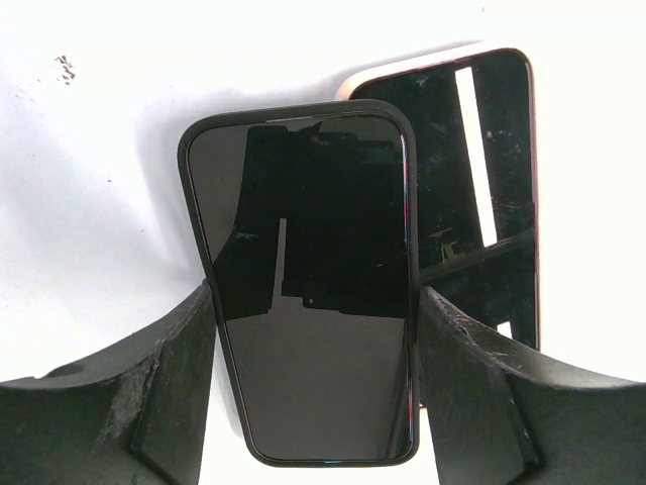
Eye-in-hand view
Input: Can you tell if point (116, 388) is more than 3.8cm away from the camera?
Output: yes
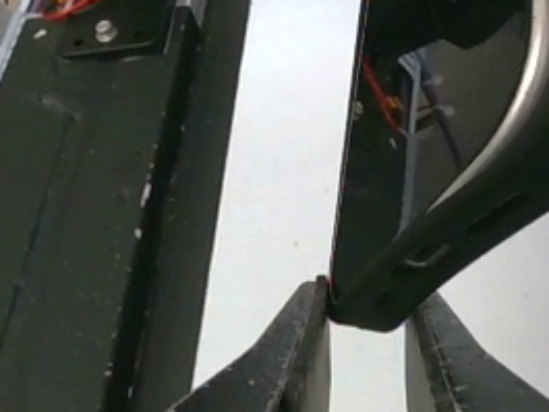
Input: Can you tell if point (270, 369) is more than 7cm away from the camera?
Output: yes
